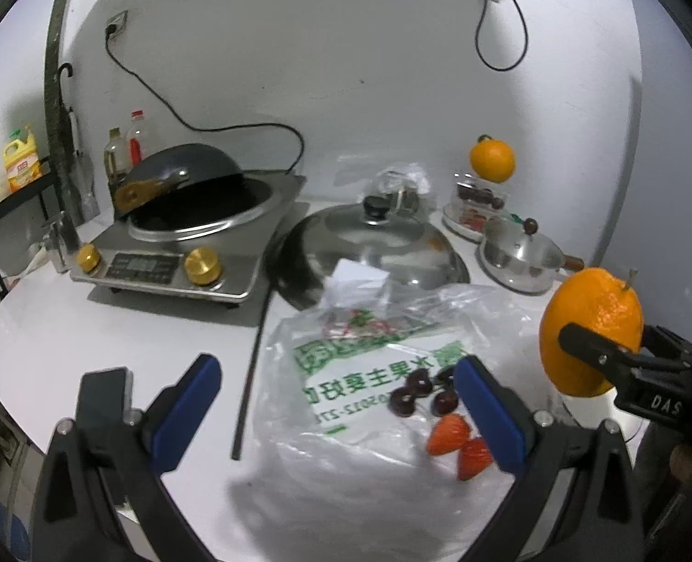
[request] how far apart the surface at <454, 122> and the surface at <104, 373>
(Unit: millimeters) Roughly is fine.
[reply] 777
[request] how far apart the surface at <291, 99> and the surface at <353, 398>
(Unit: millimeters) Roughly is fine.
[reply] 610
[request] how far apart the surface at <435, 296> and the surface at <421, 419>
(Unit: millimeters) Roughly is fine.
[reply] 130
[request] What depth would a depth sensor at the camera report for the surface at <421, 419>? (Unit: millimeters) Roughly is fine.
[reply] 239
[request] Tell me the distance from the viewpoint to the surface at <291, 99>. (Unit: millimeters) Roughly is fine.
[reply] 540
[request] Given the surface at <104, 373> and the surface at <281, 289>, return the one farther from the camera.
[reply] surface at <281, 289>
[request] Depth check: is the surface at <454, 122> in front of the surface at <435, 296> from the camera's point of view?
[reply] no
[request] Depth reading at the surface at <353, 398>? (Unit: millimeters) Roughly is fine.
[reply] 257
